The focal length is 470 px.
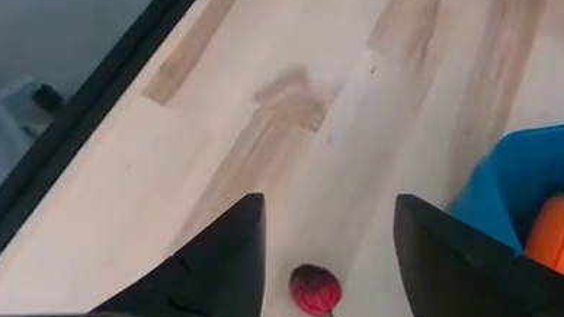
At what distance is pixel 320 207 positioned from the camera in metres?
0.229

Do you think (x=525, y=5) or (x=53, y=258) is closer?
(x=53, y=258)

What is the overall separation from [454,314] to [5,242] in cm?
20.2

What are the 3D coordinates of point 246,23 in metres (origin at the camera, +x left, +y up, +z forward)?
(0.020, 0.075, 0.262)

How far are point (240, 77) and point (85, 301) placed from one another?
0.128 metres

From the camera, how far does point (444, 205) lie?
0.235 metres

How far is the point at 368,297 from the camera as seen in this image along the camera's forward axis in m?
0.217

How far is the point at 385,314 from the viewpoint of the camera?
0.215 metres

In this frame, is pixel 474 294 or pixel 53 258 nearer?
pixel 474 294

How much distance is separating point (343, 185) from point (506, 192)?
8.0 centimetres

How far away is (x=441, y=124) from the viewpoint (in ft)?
0.820

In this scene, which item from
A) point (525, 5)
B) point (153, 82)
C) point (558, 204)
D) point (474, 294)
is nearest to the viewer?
point (474, 294)

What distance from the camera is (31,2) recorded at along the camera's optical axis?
115.7cm

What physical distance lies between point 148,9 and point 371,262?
0.178 metres

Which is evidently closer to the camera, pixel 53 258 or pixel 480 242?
pixel 480 242

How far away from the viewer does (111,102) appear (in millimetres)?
239

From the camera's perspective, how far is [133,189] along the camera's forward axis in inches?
8.86

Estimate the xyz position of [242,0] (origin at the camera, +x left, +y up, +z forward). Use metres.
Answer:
(0.023, 0.091, 0.267)

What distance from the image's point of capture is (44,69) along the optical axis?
1098 millimetres

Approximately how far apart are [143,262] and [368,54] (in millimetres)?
159

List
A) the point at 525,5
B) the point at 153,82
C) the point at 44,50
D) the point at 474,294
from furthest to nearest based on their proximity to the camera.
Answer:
1. the point at 44,50
2. the point at 525,5
3. the point at 153,82
4. the point at 474,294

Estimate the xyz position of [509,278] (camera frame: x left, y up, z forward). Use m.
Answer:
(-0.033, -0.017, 0.067)

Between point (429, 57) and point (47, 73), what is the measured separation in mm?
1052
